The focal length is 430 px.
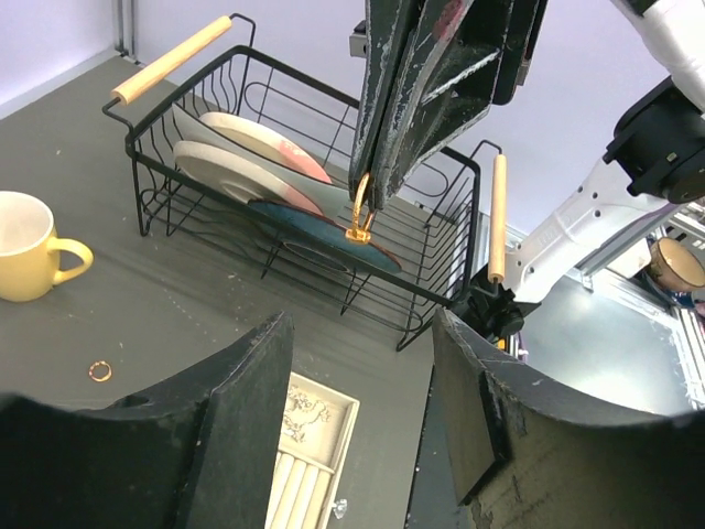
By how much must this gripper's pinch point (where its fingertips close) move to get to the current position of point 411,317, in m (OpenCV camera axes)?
(0.081, 0.061, 0.511)

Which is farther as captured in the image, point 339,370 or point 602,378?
point 602,378

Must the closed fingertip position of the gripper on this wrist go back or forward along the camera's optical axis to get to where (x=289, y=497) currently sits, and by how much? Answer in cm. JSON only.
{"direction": "forward", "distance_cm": 29.3}

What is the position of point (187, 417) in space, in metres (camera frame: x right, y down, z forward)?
(-0.025, 0.022, 0.063)

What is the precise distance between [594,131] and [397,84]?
0.711 meters

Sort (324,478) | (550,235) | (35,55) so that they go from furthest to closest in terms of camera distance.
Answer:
(35,55), (550,235), (324,478)

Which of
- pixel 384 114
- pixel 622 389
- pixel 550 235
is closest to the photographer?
pixel 384 114

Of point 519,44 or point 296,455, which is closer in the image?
point 519,44

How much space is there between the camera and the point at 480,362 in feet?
0.318

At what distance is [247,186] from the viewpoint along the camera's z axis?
500 mm

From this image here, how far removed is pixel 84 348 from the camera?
0.465 meters

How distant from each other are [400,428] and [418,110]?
19.06 inches

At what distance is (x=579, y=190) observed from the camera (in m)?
0.472

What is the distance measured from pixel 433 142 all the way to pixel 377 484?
44.8cm

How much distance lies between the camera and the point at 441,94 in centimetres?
15.8

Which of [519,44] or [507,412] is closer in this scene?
[507,412]

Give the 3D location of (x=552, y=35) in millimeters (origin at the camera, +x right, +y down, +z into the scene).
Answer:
(286, -337, 625)

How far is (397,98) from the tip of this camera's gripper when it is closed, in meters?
0.073

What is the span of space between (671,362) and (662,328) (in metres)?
0.083

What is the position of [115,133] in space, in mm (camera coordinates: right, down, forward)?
(-376, -203, 660)

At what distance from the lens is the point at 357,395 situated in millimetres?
553

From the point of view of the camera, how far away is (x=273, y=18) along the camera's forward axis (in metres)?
0.726

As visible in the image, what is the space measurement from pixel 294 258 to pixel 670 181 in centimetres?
46.5

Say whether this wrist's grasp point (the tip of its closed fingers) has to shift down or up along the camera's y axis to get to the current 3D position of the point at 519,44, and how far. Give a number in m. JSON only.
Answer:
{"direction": "up", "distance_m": 0.102}

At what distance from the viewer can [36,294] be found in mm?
470

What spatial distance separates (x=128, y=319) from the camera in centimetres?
50.3

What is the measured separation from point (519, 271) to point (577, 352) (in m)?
0.322
